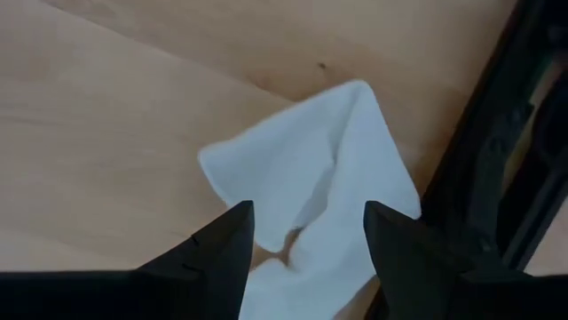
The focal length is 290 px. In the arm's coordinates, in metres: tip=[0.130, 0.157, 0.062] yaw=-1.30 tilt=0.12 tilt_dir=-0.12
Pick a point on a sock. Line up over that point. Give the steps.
Sock: at (320, 192)
Going straight down, the gripper lands at: (302, 169)
Offset right in the picture ≈ 0.011 m
Offset up in the picture ≈ -0.014 m
Picture right, in the arm's axes = (cos(yaw), sin(yaw)) = (cos(-1.30), sin(-1.30)) = (0.267, -0.964)
Picture up, in the arm's axes = (-sin(yaw), cos(yaw)) = (0.964, 0.267)
Move = offset right × picture right + offset up × picture up = 0.011 × (0.267, -0.964) + (-0.014) × (0.964, 0.267) = (-0.011, -0.014) m
Target = tip + move = (0.130, 0.157) + (-0.011, -0.014) = (0.119, 0.143) m
Length of the move = √((-0.011)² + (-0.014)²) = 0.018 m
Already lined up (within 0.02 m)? 0.018 < 0.02, so yes
